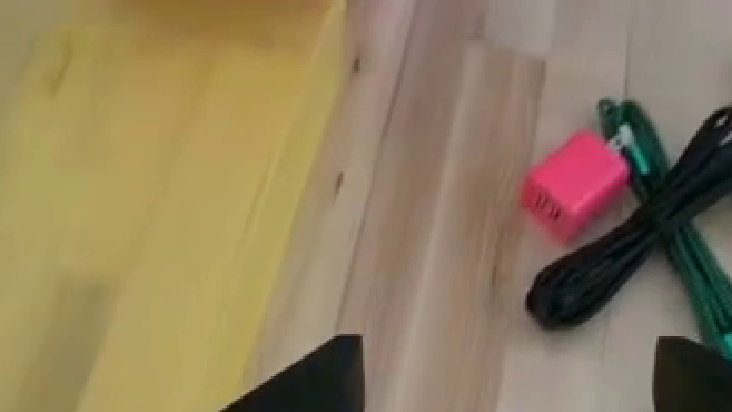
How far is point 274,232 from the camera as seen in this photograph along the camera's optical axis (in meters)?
0.344

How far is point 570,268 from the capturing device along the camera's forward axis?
31.8 cm

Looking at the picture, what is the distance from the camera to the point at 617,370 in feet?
1.020

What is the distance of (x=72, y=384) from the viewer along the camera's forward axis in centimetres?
32.3

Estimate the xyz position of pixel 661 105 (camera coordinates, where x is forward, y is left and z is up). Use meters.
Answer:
(0.383, -0.163, 0.055)

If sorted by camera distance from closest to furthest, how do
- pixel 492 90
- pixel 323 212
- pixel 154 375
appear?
pixel 154 375
pixel 323 212
pixel 492 90

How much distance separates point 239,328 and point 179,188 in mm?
84

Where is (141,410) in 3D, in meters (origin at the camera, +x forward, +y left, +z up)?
(0.315, 0.095, -0.088)

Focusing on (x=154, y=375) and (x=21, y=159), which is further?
(x=21, y=159)

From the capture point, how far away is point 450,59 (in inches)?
15.96

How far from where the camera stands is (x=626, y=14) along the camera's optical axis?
418 mm

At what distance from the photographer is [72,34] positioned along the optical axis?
42.4 centimetres

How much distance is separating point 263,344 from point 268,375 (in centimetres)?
1.5

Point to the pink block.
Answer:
(572,183)

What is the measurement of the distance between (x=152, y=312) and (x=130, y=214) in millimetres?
54

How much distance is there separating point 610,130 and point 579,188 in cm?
5.9

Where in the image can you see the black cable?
(668,217)

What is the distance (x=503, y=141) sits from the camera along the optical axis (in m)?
0.377

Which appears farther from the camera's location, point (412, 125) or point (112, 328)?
point (412, 125)
